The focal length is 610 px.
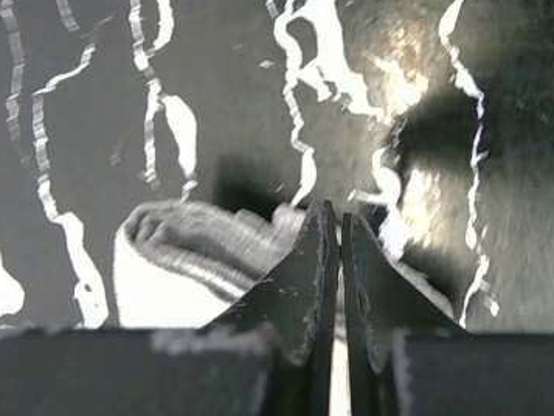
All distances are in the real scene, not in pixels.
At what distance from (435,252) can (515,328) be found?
0.03m

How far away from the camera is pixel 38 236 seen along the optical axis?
0.828 feet

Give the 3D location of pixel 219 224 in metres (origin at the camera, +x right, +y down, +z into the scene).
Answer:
(-0.017, 0.005, 0.184)

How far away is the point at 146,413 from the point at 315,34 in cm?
14.5

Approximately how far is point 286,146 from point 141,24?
5.9 centimetres

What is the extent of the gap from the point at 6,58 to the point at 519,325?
0.19 metres

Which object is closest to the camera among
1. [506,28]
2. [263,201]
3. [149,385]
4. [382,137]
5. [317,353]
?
[149,385]

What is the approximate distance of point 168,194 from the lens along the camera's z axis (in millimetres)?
213

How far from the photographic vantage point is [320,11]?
16.2 centimetres

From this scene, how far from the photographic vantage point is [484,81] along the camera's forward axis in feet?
0.49

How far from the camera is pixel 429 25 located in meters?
0.15

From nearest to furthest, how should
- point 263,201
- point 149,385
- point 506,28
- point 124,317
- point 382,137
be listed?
point 149,385
point 506,28
point 382,137
point 263,201
point 124,317

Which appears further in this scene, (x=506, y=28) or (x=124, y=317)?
(x=124, y=317)

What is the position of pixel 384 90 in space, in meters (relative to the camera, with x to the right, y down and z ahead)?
(0.029, -0.032, 0.163)

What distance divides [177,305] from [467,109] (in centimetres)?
10.3

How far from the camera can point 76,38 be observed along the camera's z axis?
0.667 feet

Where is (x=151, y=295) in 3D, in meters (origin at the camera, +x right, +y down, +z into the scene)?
(-0.039, 0.027, 0.201)

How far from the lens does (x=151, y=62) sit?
7.65 inches

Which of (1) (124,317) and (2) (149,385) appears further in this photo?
(1) (124,317)

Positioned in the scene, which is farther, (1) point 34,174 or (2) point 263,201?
(1) point 34,174

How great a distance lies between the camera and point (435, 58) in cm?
15.3

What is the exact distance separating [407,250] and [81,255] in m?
0.13

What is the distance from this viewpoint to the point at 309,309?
9.0cm
